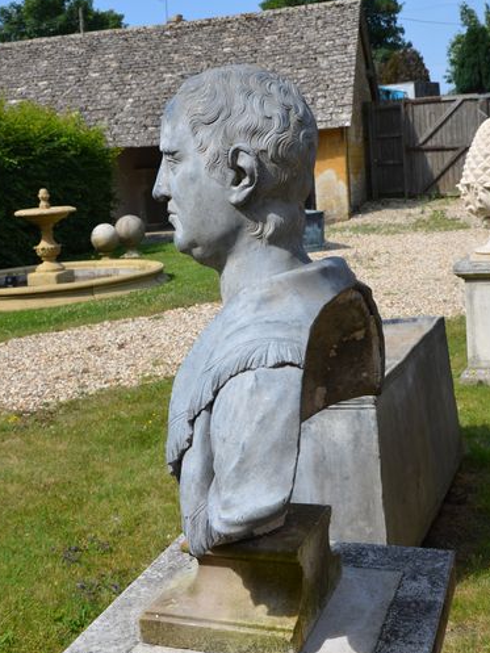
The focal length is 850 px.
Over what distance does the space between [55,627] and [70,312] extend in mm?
8303

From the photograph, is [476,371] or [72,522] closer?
[72,522]

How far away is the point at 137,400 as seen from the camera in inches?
287

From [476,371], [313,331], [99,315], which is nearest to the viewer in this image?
[313,331]

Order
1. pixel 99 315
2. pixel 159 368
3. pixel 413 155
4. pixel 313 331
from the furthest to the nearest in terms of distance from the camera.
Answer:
pixel 413 155 → pixel 99 315 → pixel 159 368 → pixel 313 331

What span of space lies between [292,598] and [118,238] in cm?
1611

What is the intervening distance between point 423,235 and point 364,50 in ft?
28.0

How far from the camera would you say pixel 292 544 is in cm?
182

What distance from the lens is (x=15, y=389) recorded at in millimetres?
8007

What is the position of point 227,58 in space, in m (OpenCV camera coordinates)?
(-0.46, -7.20, 22.64)

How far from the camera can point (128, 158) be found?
22885 millimetres

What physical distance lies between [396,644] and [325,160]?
19.4m

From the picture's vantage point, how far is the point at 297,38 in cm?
2246

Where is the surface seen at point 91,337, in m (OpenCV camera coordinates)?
(-1.80, 0.12, 9.93)

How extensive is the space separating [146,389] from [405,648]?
5866 millimetres

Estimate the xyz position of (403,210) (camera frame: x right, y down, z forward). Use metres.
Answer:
(3.92, -2.85, 20.93)

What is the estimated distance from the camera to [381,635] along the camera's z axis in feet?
6.28

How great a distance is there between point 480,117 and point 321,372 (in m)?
21.6

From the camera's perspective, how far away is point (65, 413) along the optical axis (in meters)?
7.18

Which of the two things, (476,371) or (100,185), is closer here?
(476,371)

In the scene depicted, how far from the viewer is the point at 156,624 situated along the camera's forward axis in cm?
187

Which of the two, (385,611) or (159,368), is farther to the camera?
(159,368)

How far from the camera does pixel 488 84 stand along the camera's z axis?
35.6 meters
